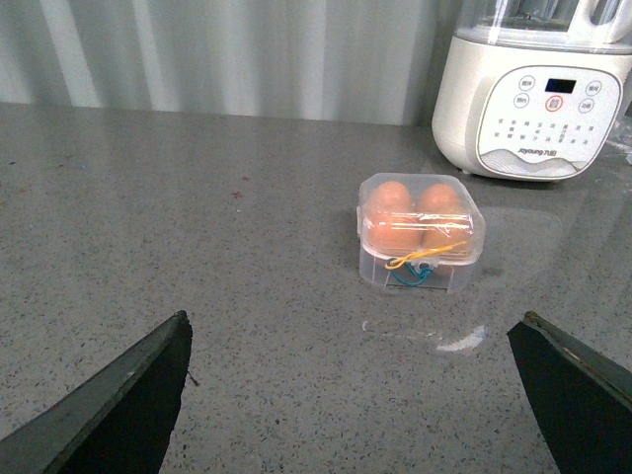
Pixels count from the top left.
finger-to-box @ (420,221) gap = 226 millimeters
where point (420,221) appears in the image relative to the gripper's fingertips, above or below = above
